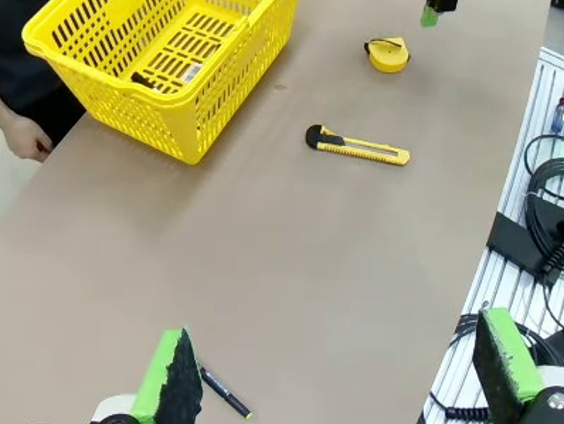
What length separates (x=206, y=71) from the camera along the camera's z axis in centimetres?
52.1

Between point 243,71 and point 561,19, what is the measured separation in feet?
6.951

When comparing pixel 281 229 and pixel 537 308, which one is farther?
pixel 537 308

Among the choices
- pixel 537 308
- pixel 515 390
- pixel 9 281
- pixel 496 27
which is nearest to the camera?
pixel 515 390

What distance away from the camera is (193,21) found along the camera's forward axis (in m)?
0.805

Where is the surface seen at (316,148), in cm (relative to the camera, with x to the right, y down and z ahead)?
(4.7, -8.6, 69.2)

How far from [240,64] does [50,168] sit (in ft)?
1.029

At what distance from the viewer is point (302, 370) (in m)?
0.565

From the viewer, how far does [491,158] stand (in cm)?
69.1

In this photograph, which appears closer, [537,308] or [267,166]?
[267,166]

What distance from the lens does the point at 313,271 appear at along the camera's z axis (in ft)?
2.028

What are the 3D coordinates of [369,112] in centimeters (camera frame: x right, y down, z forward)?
(12.6, -14.3, 72.6)

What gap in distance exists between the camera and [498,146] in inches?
27.51

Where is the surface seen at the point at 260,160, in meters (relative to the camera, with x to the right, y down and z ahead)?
(-0.030, -0.068, 0.688)

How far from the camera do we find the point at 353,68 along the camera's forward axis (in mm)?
763

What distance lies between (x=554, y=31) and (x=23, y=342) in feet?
7.762

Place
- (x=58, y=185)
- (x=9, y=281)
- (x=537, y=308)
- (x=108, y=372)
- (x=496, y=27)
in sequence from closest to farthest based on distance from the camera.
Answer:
(x=108, y=372)
(x=9, y=281)
(x=58, y=185)
(x=537, y=308)
(x=496, y=27)

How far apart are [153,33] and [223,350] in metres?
0.501

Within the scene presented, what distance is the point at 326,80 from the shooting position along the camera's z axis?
75.3 centimetres

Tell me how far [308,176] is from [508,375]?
57.8 centimetres

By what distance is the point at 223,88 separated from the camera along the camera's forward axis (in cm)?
61.4

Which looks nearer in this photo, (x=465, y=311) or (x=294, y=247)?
(x=294, y=247)

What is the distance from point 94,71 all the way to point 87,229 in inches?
8.63
